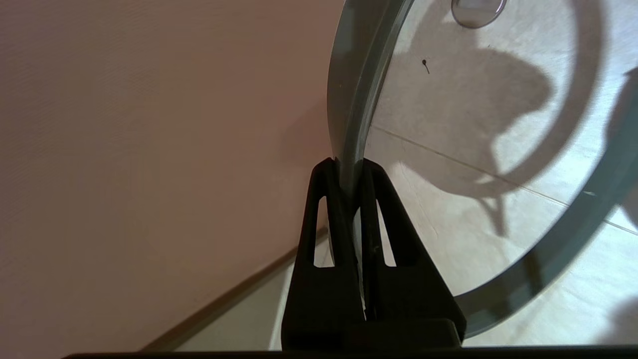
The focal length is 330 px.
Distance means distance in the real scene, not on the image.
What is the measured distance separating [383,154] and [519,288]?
12.00 inches

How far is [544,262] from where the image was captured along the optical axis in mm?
211

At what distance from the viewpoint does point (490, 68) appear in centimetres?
38.3

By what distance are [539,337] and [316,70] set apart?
0.441 meters

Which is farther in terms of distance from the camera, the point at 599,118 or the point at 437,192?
the point at 437,192

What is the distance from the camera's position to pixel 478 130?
0.403 meters

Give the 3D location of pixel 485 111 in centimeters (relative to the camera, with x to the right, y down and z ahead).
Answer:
(20.8, -8.8, 39.5)

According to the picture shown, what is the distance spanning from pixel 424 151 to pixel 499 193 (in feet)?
0.353

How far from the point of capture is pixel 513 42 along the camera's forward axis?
36.5cm

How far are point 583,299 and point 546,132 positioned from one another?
0.205 meters

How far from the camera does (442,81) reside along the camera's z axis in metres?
0.418

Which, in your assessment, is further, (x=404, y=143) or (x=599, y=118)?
(x=404, y=143)

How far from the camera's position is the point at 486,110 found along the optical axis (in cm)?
39.4

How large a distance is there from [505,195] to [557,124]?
9.6cm

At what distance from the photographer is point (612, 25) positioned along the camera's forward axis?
31.4 cm

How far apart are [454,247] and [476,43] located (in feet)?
0.876

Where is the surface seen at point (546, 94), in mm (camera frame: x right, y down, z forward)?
(253, -97, 353)

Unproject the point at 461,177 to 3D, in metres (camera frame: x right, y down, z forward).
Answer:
(0.193, -0.009, 0.428)

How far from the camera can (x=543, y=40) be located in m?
0.349

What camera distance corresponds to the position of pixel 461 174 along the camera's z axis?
42.7 cm
